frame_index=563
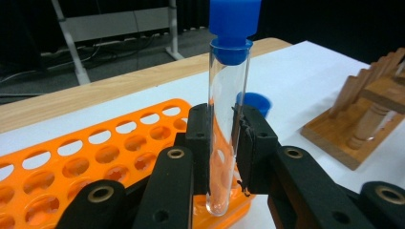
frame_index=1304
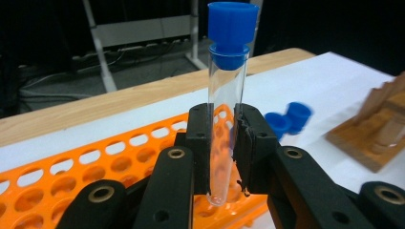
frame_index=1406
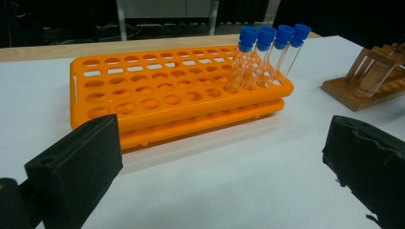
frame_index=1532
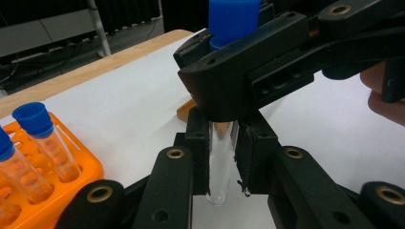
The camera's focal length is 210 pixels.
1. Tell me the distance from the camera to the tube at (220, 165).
9.7 centimetres
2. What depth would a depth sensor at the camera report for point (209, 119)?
8.4 centimetres
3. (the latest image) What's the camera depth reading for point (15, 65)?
160.3 centimetres
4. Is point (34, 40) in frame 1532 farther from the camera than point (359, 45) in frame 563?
yes
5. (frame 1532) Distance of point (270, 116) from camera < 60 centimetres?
yes
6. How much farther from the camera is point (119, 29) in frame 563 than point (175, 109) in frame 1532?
120.2 centimetres
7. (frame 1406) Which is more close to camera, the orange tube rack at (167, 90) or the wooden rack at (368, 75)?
the orange tube rack
